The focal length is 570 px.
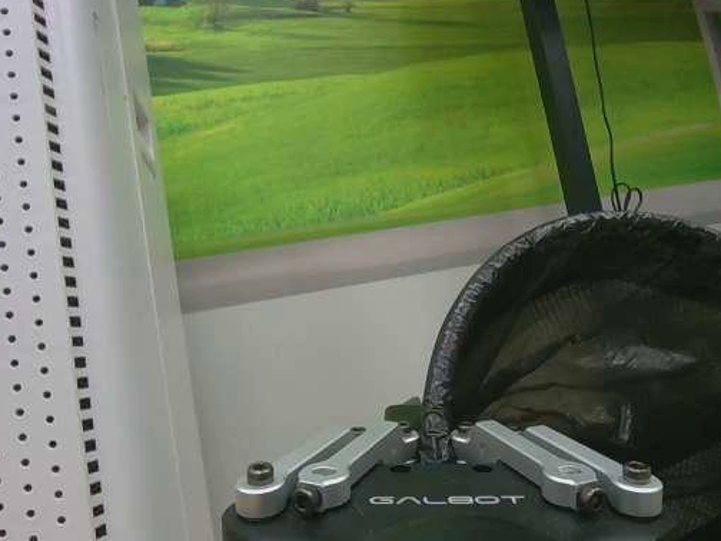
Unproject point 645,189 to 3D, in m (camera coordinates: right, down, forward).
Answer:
(0.530, -0.150, 1.012)

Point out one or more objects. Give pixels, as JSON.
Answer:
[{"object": "trash bin", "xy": [627, 337]}]

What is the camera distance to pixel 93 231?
1.362 ft

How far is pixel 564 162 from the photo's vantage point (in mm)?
865

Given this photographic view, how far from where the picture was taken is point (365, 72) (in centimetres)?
98.5

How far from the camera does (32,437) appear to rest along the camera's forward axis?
373 mm

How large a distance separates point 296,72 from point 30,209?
25.68 inches

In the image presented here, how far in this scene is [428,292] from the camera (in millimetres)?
931

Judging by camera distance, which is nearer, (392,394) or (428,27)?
(392,394)

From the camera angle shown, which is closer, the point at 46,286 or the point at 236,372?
the point at 46,286

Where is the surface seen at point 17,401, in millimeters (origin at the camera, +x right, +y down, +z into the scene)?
(-220, 85, 376)

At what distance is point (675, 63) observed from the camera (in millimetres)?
1064

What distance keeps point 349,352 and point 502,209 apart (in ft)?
1.189

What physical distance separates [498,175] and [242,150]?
1.431 feet

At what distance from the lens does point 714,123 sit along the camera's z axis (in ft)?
3.455

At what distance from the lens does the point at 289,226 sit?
923 millimetres

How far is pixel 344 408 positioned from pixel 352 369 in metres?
0.061

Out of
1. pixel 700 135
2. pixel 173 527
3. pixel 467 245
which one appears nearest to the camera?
pixel 173 527
